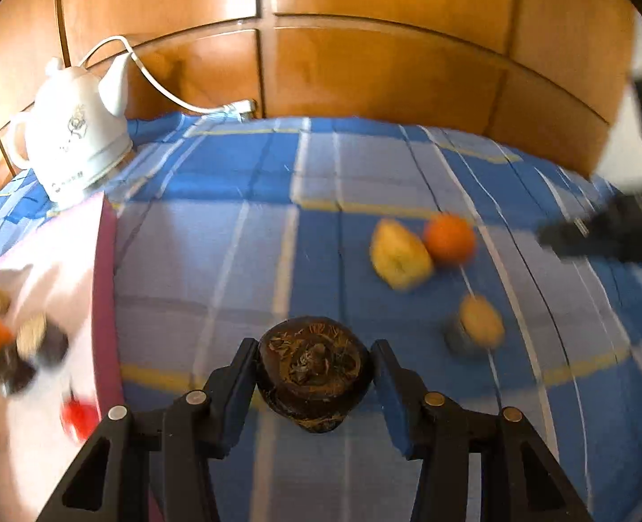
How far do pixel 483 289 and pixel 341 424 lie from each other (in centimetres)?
14.0

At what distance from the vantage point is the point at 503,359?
14.0 centimetres

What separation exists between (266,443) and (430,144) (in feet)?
1.207

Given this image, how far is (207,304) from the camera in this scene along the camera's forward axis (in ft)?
0.511

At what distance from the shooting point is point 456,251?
169 millimetres

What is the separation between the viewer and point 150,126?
35.8 centimetres

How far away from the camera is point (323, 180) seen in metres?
0.251

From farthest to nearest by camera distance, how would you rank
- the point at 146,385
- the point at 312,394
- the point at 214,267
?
the point at 214,267 → the point at 146,385 → the point at 312,394

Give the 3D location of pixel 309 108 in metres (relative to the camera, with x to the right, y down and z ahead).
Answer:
(-0.016, -0.239, 0.383)

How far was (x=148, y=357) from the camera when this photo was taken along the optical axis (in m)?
0.127

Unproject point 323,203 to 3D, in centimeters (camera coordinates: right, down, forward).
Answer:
(0.2, -4.9, 22.9)

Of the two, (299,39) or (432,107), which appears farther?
(432,107)

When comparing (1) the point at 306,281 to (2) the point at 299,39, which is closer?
(1) the point at 306,281

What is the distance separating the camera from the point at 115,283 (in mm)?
158

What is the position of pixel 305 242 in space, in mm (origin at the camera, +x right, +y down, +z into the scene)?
(-11, -13, 197)

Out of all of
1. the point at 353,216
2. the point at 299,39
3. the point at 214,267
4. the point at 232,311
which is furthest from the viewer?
the point at 299,39

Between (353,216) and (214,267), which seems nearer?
(214,267)

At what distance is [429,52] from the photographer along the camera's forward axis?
29.8 centimetres

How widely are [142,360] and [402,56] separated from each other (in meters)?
0.463

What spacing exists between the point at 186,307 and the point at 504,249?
25.7 centimetres

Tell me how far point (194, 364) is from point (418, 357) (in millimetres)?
125

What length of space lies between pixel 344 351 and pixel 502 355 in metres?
0.120

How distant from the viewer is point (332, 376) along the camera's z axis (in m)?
0.090
